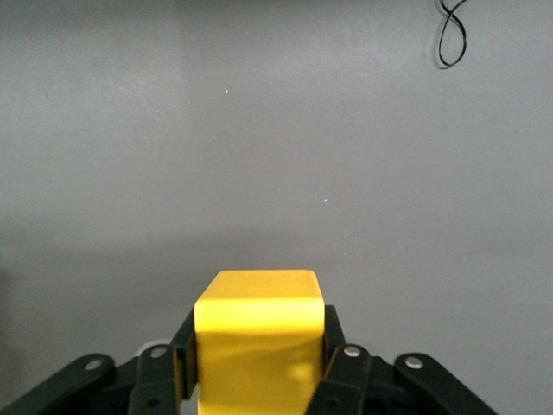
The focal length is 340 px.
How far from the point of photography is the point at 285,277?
153 mm

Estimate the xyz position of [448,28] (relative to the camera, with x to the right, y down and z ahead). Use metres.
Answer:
(0.249, -0.265, 0.486)

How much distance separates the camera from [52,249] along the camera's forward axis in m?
0.590

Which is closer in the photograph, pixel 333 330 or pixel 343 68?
pixel 333 330

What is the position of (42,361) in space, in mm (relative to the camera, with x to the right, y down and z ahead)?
(-460, 298, 646)

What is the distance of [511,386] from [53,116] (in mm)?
944

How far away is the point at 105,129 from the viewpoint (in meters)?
0.537

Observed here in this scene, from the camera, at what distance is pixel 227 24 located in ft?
1.624

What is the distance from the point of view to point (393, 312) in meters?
0.597

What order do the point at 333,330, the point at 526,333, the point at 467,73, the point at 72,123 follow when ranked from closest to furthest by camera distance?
the point at 333,330 < the point at 467,73 < the point at 72,123 < the point at 526,333

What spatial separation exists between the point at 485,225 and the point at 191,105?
1.704ft

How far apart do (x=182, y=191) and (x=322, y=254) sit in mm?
259

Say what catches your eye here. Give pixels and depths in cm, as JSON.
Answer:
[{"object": "yellow cube", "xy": [258, 341], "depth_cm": 12.2}]

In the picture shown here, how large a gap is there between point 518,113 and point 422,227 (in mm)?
226

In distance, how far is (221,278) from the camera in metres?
0.155

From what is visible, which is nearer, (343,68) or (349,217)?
(343,68)

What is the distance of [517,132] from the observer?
20.38 inches

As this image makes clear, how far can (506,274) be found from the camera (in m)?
0.574
